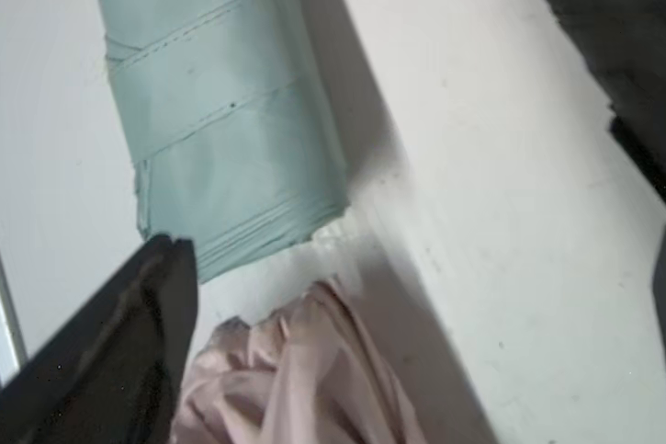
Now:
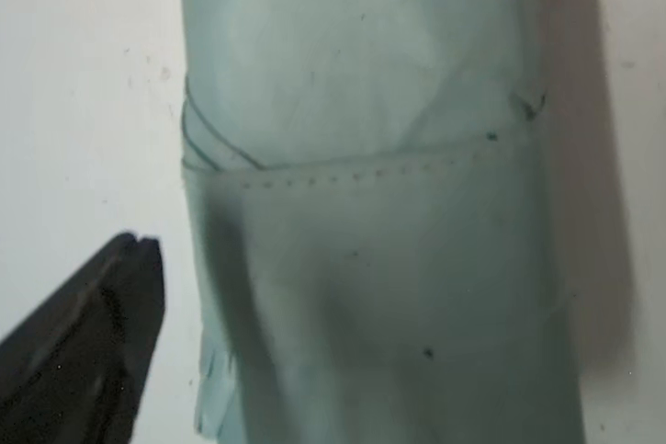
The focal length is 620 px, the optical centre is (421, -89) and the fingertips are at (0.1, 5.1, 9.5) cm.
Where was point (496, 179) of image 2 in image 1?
[253, 14]
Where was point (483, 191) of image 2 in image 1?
[247, 21]
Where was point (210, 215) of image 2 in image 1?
[122, 87]
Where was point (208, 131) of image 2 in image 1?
[116, 46]
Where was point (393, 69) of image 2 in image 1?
out of view
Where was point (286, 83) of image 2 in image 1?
[148, 5]
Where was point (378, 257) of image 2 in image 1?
[202, 67]
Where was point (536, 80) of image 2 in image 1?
out of view
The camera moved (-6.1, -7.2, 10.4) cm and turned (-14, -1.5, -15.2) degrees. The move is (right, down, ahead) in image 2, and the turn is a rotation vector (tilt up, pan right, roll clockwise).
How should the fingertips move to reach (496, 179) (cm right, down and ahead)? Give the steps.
Match in image 1: (253, 14)
Lens distortion: small
Without the rotation = (253, 14) rotated by (14, 1.5, 15.2) degrees = (270, -182)
Parallax in y = -182 - 179 = -361 px
Pixels from centre = -182 - (-89) = -93 px
Depth = (focal length × move down - pixels from centre × move ahead) / parallax = (620 × (-7.2) - (-93) × 10.4) / (-361) = (-4464 - (-967.2)) / (-361) = -3496.8 / (-361) = 9.7 cm
Right of the camera ≈ 1.2 cm
Down from the camera ≈ 3.9 cm
Offset = (right, down, depth) - fingertips = (1.2, 3.9, 9.7) - (0.1, 5.1, 9.5) = (1.1, -1.2, 0.2) cm
Would the fingertips close on that exact spot? maybe
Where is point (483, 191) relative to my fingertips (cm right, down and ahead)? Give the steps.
Match in image 1: (247, 21)
Lens distortion: small
Without the rotation = (247, 21) rotated by (14, 1.5, 15.2) degrees = (262, -177)
Parallax in y = -177 - 191 = -368 px
Pixels from centre = -177 - (-89) = -88 px
Depth = (focal length × move down - pixels from centre × move ahead) / parallax = (620 × (-7.2) - (-88) × 10.4) / (-368) = (-4464 - (-915.2)) / (-368) = -3548.8 / (-368) = 9.6 cm
Right of the camera ≈ 1.0 cm
Down from the camera ≈ 4.1 cm
Offset = (right, down, depth) - fingertips = (1.0, 4.1, 9.6) - (0.1, 5.1, 9.5) = (0.9, -1.0, 0.1) cm
Would the fingertips close on that exact spot? maybe
